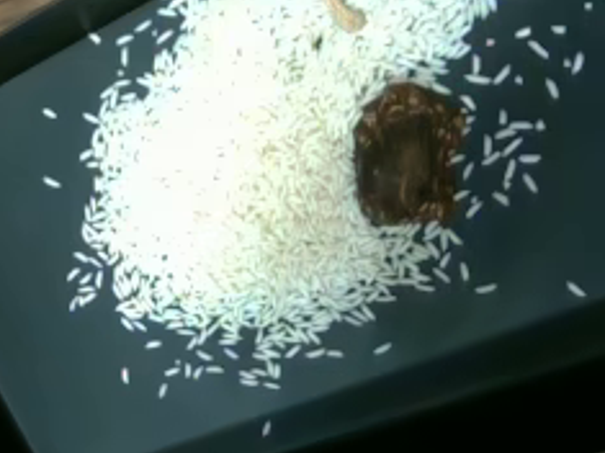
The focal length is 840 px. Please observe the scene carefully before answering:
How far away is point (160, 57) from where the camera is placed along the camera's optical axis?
27.4 cm

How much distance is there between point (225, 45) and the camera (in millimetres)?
272

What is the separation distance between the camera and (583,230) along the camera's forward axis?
0.930ft

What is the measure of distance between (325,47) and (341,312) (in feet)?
0.290

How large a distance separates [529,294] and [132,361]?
0.137 meters

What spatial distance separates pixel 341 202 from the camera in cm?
28.4

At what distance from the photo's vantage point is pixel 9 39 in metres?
0.270

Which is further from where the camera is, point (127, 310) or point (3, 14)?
point (127, 310)

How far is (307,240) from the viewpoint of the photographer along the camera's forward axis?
0.288 meters

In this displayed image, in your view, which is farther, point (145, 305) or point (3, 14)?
point (145, 305)

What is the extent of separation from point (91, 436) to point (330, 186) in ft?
0.441

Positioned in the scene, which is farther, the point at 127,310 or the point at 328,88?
the point at 127,310

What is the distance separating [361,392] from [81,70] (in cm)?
14.8

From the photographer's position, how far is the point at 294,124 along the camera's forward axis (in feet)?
0.912

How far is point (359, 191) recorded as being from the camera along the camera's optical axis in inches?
11.06

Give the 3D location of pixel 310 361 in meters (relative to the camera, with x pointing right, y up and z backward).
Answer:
(0.002, -0.048, -0.301)

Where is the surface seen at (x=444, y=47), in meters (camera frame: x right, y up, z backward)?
(0.040, 0.054, -0.270)

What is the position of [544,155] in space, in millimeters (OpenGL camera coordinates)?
(70, 21, -278)

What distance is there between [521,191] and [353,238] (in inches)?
2.04

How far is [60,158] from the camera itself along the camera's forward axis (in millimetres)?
286

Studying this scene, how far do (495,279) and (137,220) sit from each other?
4.68 inches
